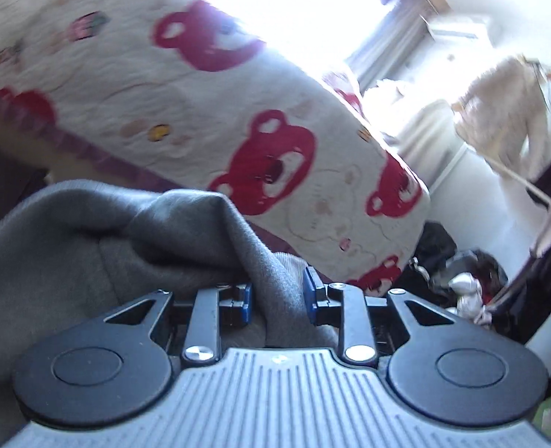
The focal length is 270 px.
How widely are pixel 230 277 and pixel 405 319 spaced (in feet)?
0.268

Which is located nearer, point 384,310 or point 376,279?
point 384,310

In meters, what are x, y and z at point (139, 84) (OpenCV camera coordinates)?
(-0.269, -0.275, 0.444)

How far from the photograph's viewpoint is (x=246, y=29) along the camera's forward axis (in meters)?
0.475

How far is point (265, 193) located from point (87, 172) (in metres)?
0.420

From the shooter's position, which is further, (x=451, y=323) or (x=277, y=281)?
(x=277, y=281)

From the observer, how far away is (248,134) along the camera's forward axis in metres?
0.565

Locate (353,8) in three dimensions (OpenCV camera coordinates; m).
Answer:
(0.611, -1.720, 1.614)

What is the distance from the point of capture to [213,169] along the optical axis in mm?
577

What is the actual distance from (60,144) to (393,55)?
2.580 m

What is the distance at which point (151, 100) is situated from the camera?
468 mm

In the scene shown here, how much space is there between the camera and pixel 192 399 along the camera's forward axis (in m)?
0.048

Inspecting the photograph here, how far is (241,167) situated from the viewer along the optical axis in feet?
1.944

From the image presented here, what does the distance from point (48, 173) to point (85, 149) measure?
0.123 m

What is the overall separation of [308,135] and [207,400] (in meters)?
0.611

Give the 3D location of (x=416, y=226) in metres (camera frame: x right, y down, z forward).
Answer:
(0.473, 0.007, 0.838)

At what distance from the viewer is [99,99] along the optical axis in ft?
1.401

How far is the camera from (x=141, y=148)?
1.668 ft

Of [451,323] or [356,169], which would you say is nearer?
[451,323]

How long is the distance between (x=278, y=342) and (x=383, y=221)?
2.423ft

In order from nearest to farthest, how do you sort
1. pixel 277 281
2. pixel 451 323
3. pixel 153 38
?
1. pixel 451 323
2. pixel 277 281
3. pixel 153 38

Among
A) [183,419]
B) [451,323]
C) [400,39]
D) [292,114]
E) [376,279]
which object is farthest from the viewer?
[400,39]

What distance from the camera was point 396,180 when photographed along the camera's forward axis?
0.729 meters
